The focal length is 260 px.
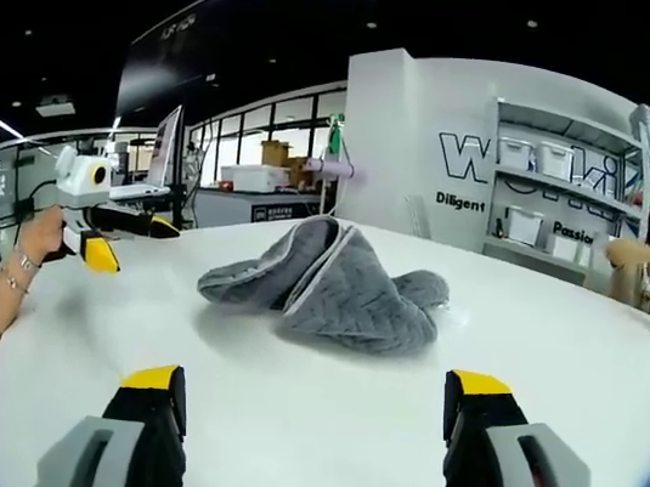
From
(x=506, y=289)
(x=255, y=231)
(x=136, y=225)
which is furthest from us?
(x=255, y=231)

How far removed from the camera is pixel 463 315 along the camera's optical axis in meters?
0.327

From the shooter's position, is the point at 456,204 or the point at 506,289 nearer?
the point at 506,289

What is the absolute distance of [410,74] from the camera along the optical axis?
205.0 centimetres

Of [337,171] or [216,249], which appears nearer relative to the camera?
[216,249]

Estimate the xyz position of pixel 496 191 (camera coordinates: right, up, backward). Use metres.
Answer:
(1.494, 0.454, -1.815)

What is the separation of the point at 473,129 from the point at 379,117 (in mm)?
936

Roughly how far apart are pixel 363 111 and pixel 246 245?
2332 mm

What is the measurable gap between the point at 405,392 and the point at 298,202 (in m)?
2.369

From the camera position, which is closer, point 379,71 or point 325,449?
point 325,449

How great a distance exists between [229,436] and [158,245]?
495mm

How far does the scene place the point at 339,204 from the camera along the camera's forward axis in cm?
263.3

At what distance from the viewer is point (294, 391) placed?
0.179 m

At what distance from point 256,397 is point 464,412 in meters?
0.158

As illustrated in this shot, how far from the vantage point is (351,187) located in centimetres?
254.5

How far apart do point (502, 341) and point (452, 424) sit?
0.270 meters

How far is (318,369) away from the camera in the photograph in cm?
21.0

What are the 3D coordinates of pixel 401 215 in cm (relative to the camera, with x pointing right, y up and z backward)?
(73.6, 26.8, -235.8)

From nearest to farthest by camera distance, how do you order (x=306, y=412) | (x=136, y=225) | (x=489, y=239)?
(x=306, y=412) < (x=136, y=225) < (x=489, y=239)

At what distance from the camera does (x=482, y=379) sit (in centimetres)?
7.8

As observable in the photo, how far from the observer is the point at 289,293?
0.960ft

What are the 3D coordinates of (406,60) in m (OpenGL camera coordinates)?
(0.860, 1.887, -2.020)

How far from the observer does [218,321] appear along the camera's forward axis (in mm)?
262
